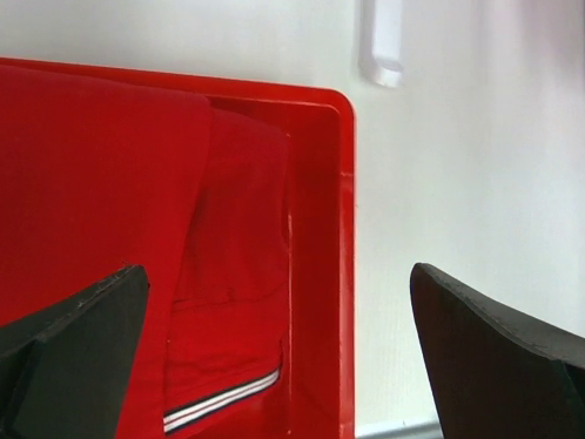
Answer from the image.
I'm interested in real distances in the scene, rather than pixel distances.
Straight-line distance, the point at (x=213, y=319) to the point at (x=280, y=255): 6.5 cm.
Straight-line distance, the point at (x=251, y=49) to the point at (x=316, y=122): 10.0 cm.
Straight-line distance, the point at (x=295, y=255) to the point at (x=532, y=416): 29.1 cm.
